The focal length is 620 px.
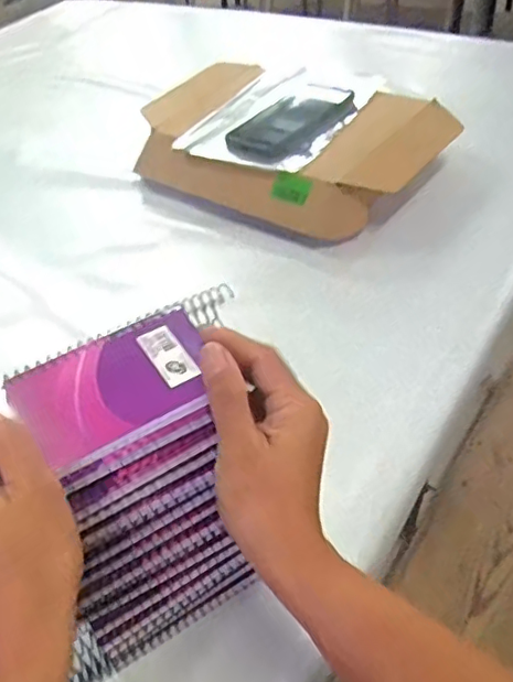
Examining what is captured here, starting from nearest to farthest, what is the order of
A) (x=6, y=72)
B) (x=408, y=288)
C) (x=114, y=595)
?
(x=114, y=595), (x=408, y=288), (x=6, y=72)

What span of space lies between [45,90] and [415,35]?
65.1cm

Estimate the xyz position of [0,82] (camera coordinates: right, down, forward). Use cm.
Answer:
(-43.6, -44.1, 104.7)

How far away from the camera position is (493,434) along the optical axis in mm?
1216

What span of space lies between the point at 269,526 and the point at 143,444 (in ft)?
0.244

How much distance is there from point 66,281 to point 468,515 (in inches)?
31.44

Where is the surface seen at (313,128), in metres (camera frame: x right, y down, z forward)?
(0.069, -0.258, 0.754)

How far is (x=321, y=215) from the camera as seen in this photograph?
0.681 meters

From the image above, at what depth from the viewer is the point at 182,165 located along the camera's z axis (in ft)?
2.509

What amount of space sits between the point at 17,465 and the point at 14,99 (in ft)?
3.085

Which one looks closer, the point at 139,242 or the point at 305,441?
the point at 305,441

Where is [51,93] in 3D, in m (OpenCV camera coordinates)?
(-0.347, -0.419, 1.041)

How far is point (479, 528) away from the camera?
108.1 cm

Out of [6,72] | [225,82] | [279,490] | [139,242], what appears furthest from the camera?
[6,72]

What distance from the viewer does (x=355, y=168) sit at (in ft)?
2.341

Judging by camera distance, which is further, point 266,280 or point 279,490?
point 266,280

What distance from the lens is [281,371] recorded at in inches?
12.95

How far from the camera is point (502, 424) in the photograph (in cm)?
122.4

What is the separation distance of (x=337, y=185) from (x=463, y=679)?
50.1 centimetres

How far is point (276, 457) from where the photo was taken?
30.1 centimetres

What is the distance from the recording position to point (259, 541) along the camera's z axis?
0.297 m

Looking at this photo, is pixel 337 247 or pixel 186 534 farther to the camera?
pixel 337 247

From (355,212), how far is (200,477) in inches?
16.65
